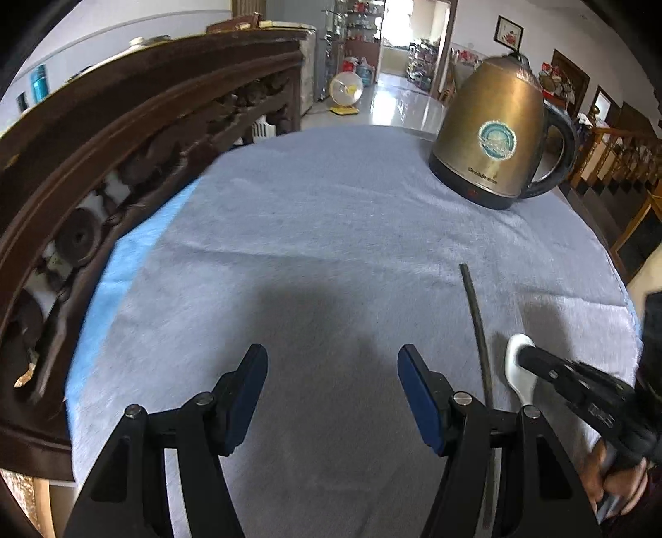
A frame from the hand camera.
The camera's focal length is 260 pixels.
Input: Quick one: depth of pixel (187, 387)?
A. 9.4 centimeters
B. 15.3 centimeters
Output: B.
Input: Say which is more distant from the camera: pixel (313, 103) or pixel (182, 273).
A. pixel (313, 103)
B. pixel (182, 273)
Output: A.
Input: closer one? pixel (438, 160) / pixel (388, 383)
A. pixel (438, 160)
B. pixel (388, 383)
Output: B.
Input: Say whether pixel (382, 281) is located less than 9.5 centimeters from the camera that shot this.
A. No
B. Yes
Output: A.
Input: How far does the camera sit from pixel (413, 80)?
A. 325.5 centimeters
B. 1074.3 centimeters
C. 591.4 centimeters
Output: A.
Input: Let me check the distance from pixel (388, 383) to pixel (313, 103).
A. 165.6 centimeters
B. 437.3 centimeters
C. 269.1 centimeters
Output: C.
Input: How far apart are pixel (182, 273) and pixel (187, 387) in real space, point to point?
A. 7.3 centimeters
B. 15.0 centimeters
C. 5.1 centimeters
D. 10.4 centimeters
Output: D.
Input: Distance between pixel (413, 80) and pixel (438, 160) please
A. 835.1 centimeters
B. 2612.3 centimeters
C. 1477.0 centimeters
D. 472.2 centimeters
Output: D.
